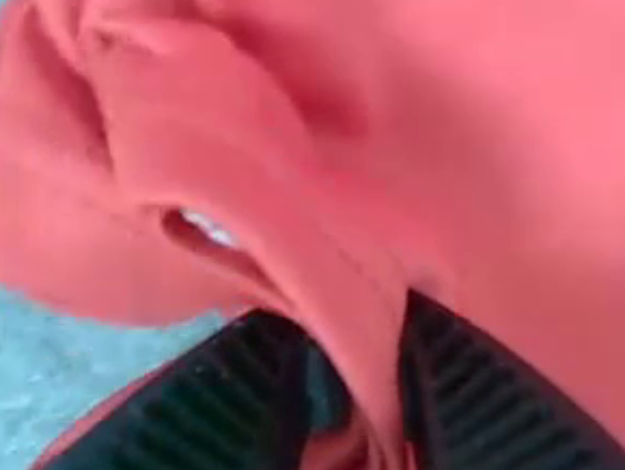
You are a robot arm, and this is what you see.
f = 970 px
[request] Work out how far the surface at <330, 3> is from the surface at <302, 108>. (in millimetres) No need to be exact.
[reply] 16
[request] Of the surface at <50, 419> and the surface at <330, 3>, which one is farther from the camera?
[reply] surface at <50, 419>
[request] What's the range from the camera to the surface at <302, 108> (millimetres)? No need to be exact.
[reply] 136
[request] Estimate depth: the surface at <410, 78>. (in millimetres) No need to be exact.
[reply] 133
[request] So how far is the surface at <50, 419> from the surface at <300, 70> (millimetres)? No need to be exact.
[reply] 76
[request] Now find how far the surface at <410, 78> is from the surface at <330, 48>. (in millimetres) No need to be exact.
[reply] 12
